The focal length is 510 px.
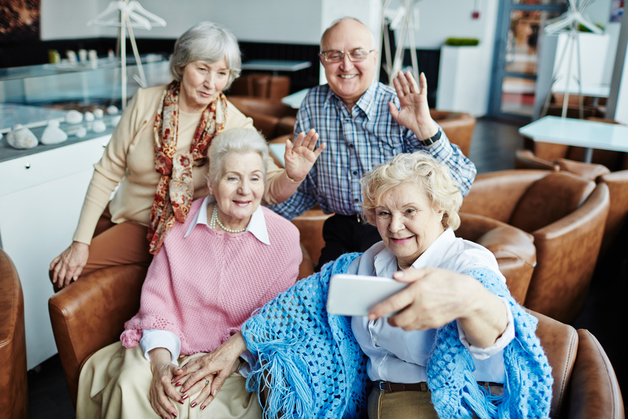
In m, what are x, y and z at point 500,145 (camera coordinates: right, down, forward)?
(2.69, -0.92, 7.31)

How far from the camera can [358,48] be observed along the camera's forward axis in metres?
1.93

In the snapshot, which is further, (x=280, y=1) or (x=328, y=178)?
(x=280, y=1)

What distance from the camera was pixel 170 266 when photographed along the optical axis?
5.77 feet

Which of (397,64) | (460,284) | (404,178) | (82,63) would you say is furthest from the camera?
(397,64)

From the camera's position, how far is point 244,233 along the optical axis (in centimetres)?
175

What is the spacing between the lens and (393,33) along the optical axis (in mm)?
9359

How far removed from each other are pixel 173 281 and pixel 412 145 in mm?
1007

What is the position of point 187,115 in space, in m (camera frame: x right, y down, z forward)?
(-0.51, -0.37, 2.02)

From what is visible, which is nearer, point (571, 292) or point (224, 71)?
point (224, 71)

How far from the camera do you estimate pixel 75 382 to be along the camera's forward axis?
172 cm

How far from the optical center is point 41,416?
84.7 inches

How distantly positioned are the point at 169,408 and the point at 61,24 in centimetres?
1020

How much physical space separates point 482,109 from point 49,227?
8607 millimetres

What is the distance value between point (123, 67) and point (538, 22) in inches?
314

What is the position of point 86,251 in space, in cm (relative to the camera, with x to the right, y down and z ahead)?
(-89, 16, 198)

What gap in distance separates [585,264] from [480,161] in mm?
4094

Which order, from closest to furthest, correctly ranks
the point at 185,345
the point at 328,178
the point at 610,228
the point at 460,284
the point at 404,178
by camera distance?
the point at 460,284
the point at 404,178
the point at 185,345
the point at 328,178
the point at 610,228

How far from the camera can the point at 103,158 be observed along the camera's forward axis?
2084 mm

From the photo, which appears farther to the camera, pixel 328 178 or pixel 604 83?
pixel 604 83

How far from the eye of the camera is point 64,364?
1708 millimetres

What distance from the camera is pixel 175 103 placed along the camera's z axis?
2.02m

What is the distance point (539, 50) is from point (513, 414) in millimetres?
9119
